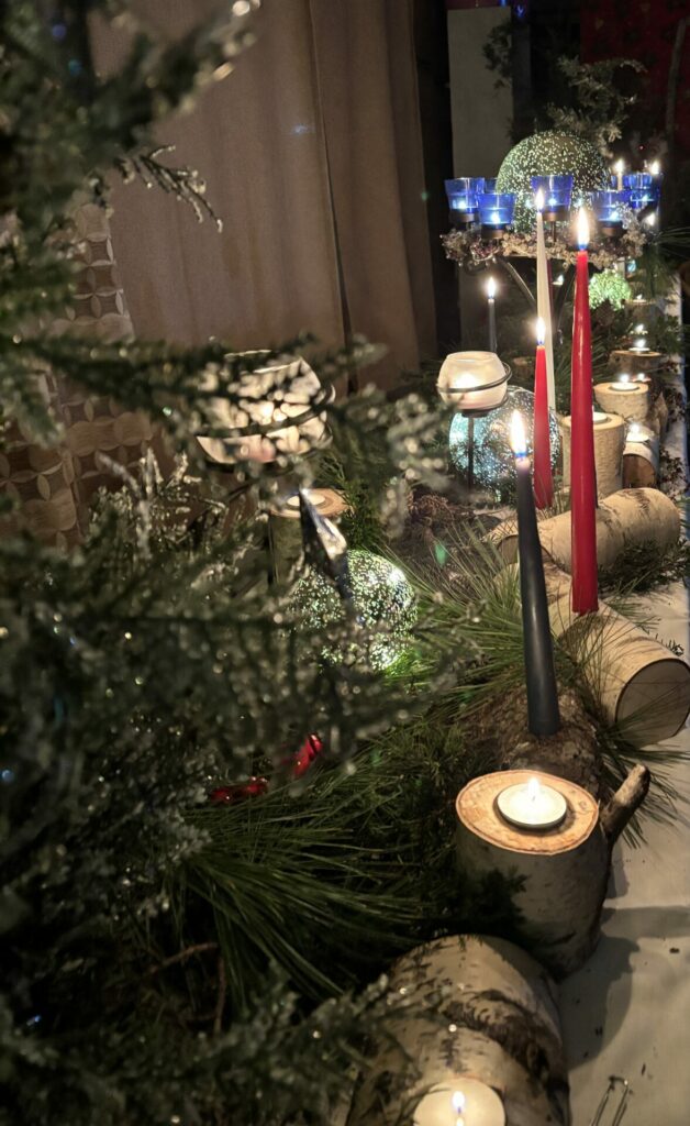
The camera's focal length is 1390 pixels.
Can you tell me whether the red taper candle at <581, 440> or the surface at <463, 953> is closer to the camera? surface at <463, 953>
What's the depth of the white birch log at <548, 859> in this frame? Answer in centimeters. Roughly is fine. 73
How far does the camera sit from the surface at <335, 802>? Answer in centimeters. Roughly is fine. 84
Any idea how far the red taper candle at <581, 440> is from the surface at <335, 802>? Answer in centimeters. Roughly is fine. 31
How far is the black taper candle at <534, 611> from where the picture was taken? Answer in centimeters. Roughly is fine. 81
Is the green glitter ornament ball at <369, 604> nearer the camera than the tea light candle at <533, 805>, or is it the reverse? tea light candle
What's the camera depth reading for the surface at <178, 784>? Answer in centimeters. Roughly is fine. 63
